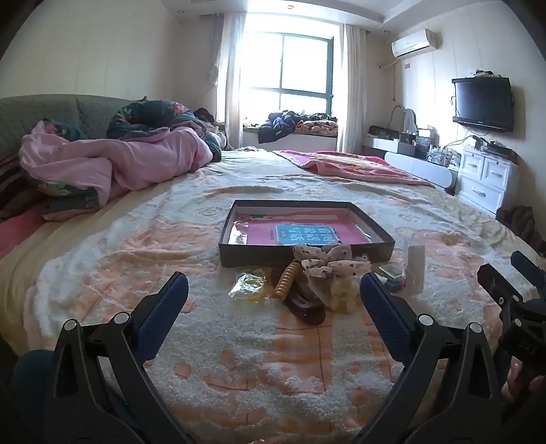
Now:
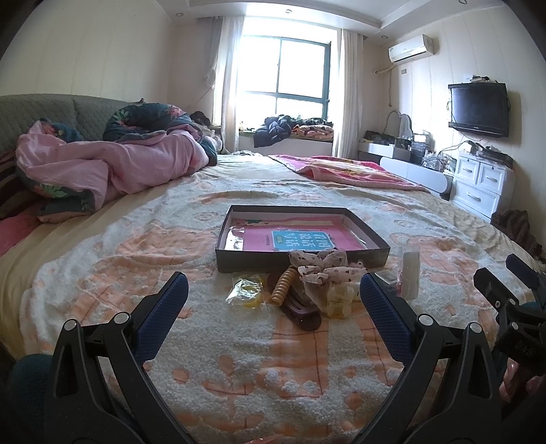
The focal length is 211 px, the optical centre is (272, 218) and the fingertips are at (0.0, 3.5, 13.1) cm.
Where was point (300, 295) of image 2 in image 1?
[303, 289]
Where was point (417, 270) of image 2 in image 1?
[423, 265]
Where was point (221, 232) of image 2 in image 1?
[225, 226]
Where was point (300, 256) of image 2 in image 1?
[304, 250]
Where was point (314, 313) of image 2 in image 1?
[318, 307]
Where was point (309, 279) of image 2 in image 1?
[312, 273]
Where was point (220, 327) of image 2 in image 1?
[223, 321]
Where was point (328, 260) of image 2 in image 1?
[332, 254]
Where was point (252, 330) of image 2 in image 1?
[255, 324]
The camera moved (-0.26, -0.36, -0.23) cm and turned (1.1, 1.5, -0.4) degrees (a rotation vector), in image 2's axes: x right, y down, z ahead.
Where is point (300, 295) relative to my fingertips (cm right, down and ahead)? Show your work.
In image 1: (303, 289)
Lens distortion: small
With the camera's turn undone = (303, 289) rotated by (-1.1, -1.5, 0.4) degrees = (297, 293)
Parallax in x = 297 - 300 = -3 px, too small to triangulate
Estimated depth ≈ 25.2 cm
Right of the camera ≈ 3.5 cm
Down from the camera ≈ 9.8 cm
From the fingertips = (right, down, depth) - fingertips = (3.5, 9.8, 25.2) - (0.0, 3.5, 13.1) = (3.5, 6.3, 12.1) cm
Between the fingers? no
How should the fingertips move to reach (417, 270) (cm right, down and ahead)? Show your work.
In image 1: (423, 265)
Lens distortion: too large to triangulate
Estimated depth ≈ 23.8 cm
Right of the camera ≈ 20.5 cm
Down from the camera ≈ 7.4 cm
From the fingertips = (right, down, depth) - fingertips = (20.5, 7.4, 23.8) - (0.0, 3.5, 13.1) = (20.5, 3.9, 10.7) cm
Between the fingers? no
